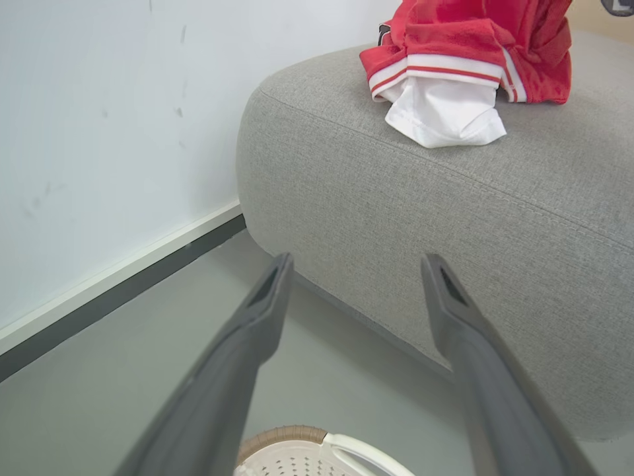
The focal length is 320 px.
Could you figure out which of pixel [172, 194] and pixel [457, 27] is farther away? pixel [172, 194]
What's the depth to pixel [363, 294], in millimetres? roughly 372 mm
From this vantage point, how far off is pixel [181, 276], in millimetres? roughly 570 mm
